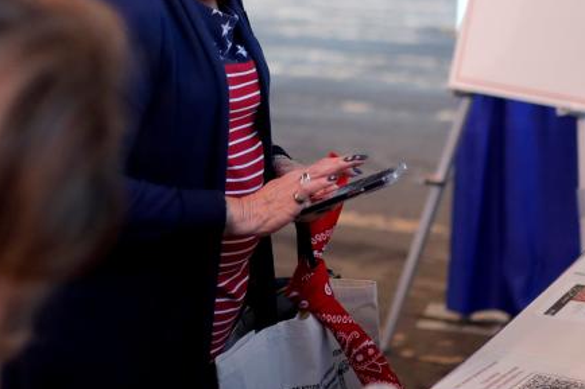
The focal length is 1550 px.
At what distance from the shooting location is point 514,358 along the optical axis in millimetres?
2128

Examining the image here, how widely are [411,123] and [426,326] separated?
345cm

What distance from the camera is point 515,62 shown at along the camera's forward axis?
13.5 ft

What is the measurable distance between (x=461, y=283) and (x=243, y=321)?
96.9 inches

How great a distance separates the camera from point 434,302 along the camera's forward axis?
4.96m

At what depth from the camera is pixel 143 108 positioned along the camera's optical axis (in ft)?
6.74

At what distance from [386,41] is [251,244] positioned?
8.95m

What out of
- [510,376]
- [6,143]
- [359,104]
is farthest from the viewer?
[359,104]

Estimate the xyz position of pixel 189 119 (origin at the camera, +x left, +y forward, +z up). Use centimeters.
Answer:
(14, 211, 10)

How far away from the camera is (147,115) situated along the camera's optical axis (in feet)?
6.83

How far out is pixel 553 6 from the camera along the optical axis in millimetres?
4054

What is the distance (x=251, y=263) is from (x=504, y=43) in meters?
1.96

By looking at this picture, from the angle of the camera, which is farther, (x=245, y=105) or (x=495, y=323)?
(x=495, y=323)

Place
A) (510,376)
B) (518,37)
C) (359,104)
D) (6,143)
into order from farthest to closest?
(359,104) > (518,37) > (510,376) > (6,143)

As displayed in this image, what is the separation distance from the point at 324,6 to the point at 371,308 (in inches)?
422

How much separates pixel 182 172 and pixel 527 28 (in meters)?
2.14

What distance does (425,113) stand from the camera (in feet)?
27.4

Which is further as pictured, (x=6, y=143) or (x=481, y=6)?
(x=481, y=6)

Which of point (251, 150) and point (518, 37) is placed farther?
point (518, 37)

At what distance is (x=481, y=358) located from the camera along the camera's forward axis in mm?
2122

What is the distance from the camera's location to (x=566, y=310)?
7.69 ft

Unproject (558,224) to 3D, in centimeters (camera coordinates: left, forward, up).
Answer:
(-79, 463, -9)

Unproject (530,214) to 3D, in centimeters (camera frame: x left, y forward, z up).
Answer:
(-71, 460, -6)
